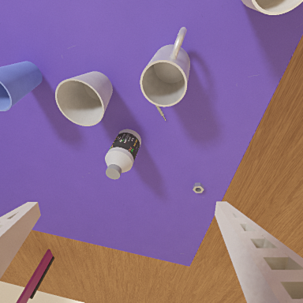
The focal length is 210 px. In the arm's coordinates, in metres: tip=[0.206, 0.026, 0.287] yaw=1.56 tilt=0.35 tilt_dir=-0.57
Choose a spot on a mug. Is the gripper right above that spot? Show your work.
Mug: at (166, 75)
Where the gripper would land: (183, 43)
Gap right in the picture ≈ -0.027 m
Gap up in the picture ≈ -0.055 m
Picture right, in the arm's axes = (cos(yaw), sin(yaw)) = (cos(1.56), sin(1.56)) = (0.011, 1.000)
Picture up, in the arm's axes = (-sin(yaw), cos(yaw)) = (-1.000, 0.011)
Move = gap right × picture right + gap up × picture up = -0.027 × (0.011, 1.000) + (-0.055) × (-1.000, 0.011) = (0.055, -0.028) m
Goal = tip + move = (0.206, 0.026) + (0.055, -0.028) = (0.261, -0.002) m
Distance to move = √(0.055² + (-0.028)²) = 0.062 m
Lined up (within 0.02 m)? 0.062 ≥ 0.02, so no
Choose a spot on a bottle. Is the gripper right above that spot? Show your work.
Bottle: at (122, 153)
Where the gripper would land: (183, 43)
Gap right in the picture ≈ -0.101 m
Gap up in the picture ≈ -0.192 m
Picture right, in the arm's axes = (cos(yaw), sin(yaw)) = (cos(1.56), sin(1.56)) = (0.011, 1.000)
Picture up, in the arm's axes = (-sin(yaw), cos(yaw)) = (-1.000, 0.011)
Move = gap right × picture right + gap up × picture up = -0.101 × (0.011, 1.000) + (-0.192) × (-1.000, 0.011) = (0.191, -0.103) m
Goal = tip + move = (0.206, 0.026) + (0.191, -0.103) = (0.397, -0.077) m
Distance to move = √(0.191² + (-0.103)²) = 0.217 m
Lined up (within 0.02 m)? 0.217 ≥ 0.02, so no
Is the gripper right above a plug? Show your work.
Plug: at (160, 111)
Where the gripper would land: (183, 43)
Gap right in the picture ≈ -0.037 m
Gap up in the picture ≈ -0.131 m
Picture right, in the arm's axes = (cos(yaw), sin(yaw)) = (cos(1.56), sin(1.56)) = (0.011, 1.000)
Picture up, in the arm's axes = (-sin(yaw), cos(yaw)) = (-1.000, 0.011)
Move = gap right × picture right + gap up × picture up = -0.037 × (0.011, 1.000) + (-0.131) × (-1.000, 0.011) = (0.131, -0.038) m
Goal = tip + move = (0.206, 0.026) + (0.131, -0.038) = (0.337, -0.012) m
Distance to move = √(0.131² + (-0.038)²) = 0.136 m
Lined up (within 0.02 m)? 0.136 ≥ 0.02, so no
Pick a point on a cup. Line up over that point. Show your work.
Cup: at (83, 98)
Where the gripper would land: (183, 43)
Gap right in the picture ≈ -0.198 m
Gap up in the picture ≈ -0.108 m
Picture right, in the arm's axes = (cos(yaw), sin(yaw)) = (cos(1.56), sin(1.56)) = (0.011, 1.000)
Picture up, in the arm's axes = (-sin(yaw), cos(yaw)) = (-1.000, 0.011)
Move = gap right × picture right + gap up × picture up = -0.198 × (0.011, 1.000) + (-0.108) × (-1.000, 0.011) = (0.106, -0.199) m
Goal = tip + move = (0.206, 0.026) + (0.106, -0.199) = (0.312, -0.173) m
Distance to move = √(0.106² + (-0.199)²) = 0.225 m
Lined up before moving (within 0.02 m)? 0.225 ≥ 0.02, so no
